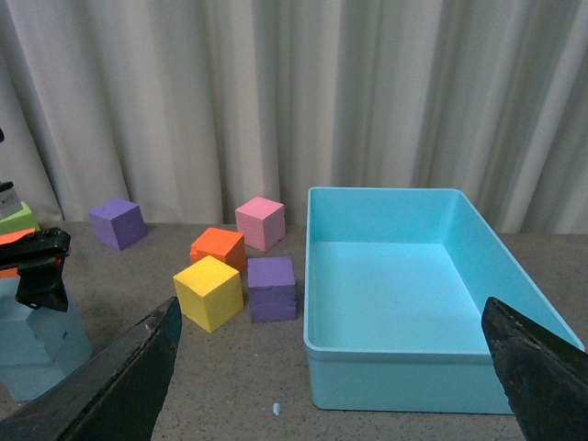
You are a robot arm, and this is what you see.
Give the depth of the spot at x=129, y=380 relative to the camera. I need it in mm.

73 mm

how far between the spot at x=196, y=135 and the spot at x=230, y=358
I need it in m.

0.368 m

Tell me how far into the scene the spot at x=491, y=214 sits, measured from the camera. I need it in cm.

69.6 cm

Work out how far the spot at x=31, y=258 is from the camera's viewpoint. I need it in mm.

314 mm

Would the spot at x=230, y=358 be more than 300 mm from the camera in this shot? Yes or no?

Yes

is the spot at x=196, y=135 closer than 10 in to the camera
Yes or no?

No

